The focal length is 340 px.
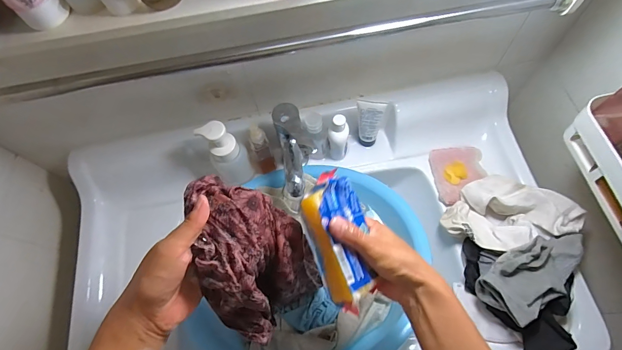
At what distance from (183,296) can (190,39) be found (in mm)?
322

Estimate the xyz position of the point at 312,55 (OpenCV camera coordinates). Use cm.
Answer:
(0.2, -20.1, 57.6)

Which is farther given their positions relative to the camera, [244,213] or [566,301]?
[566,301]

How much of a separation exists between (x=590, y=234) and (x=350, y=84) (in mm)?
521

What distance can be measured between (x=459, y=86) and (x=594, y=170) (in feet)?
0.881

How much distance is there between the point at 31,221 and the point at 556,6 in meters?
0.869

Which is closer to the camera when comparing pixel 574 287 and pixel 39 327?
pixel 574 287

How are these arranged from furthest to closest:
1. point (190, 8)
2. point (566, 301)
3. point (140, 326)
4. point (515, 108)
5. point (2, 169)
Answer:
point (515, 108) > point (2, 169) > point (566, 301) > point (190, 8) > point (140, 326)

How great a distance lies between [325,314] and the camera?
0.530m

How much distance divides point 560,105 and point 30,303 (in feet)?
3.299

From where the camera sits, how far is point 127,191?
0.649m

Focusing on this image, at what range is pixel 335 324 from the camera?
519 millimetres

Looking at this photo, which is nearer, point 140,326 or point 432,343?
point 140,326

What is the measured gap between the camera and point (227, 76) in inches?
21.31

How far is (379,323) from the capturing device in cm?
54.4

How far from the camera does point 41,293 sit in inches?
24.51

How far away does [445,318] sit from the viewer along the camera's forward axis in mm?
331

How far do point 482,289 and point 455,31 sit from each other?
422 mm

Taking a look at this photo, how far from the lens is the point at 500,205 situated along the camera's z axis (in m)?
0.571

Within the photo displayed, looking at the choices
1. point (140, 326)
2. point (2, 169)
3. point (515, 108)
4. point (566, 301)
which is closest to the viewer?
point (140, 326)

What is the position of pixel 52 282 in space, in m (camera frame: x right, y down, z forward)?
(-0.492, 0.203, 0.650)

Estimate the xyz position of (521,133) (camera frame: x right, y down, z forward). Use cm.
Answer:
(45.5, -8.9, 74.0)

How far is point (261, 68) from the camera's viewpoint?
558 millimetres
